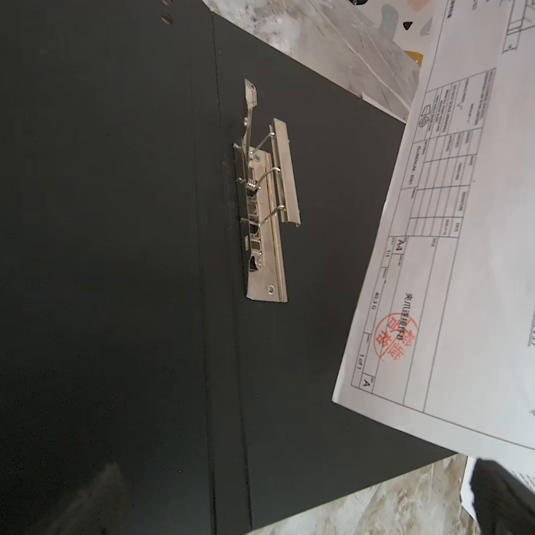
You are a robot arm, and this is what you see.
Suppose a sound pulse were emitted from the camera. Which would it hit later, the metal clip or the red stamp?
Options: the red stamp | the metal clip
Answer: the metal clip
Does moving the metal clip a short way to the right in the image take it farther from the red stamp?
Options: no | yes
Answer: no
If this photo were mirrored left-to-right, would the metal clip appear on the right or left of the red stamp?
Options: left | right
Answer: right
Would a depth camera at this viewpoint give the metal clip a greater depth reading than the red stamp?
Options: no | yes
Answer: yes
